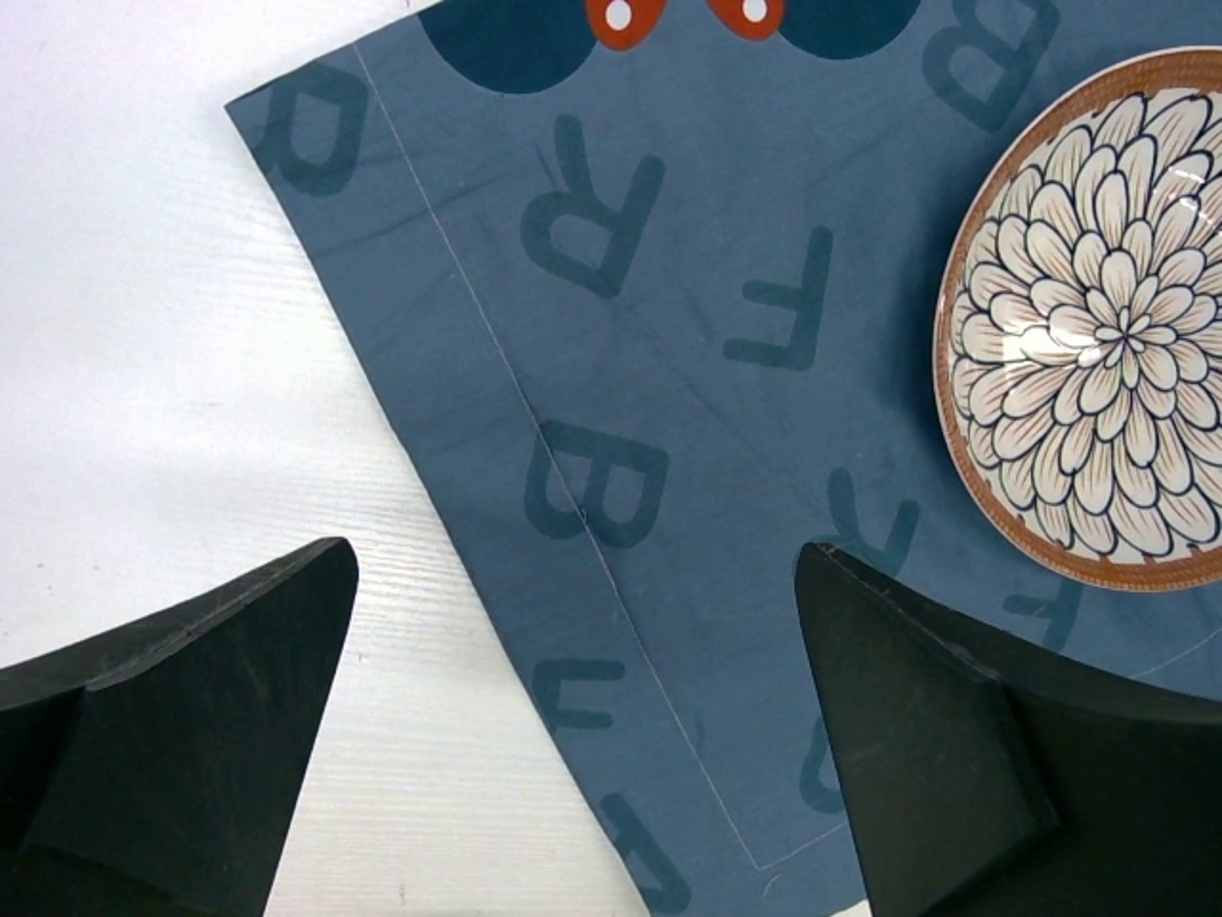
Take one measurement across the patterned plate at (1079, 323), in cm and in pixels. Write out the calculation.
Actual size ≈ 18.3 cm
Edge pixels: (1077, 88), (1077, 577)
Apparent size = 577 - 88 = 489 px
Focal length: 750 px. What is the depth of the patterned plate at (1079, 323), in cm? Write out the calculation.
Distance from the camera = focal length · actual size / apparent size = 750 · 18.3 / 489 = 28.1 cm
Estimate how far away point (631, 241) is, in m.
0.285
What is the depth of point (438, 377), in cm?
28.4
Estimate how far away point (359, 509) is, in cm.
29.1
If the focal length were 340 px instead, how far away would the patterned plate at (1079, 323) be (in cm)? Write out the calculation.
Distance from the camera = focal length · actual size / apparent size = 340 · 18.3 / 489 = 12.7 cm
